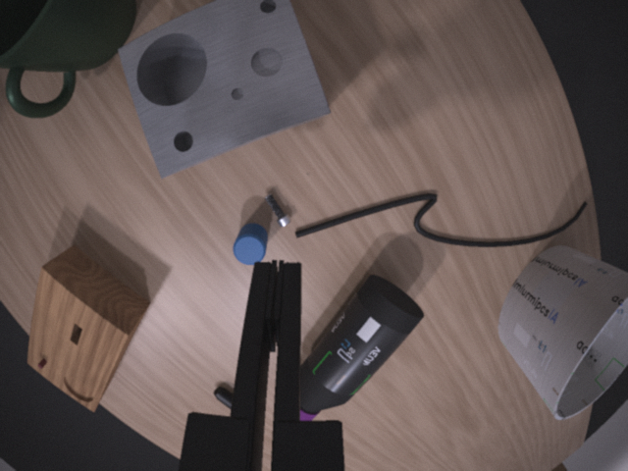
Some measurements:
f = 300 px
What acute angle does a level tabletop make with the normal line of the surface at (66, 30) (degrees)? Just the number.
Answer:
1
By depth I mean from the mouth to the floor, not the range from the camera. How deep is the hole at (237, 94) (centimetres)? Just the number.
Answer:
0.3
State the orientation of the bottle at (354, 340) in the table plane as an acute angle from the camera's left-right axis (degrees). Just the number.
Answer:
58
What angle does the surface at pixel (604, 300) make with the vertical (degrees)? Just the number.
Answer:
4
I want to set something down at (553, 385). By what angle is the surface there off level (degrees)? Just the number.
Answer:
86
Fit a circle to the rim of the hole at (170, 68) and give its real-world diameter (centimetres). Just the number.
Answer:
3.7
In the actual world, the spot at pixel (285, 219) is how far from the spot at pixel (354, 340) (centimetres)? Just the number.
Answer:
9.7
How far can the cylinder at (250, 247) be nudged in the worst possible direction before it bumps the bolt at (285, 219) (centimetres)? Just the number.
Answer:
1.1
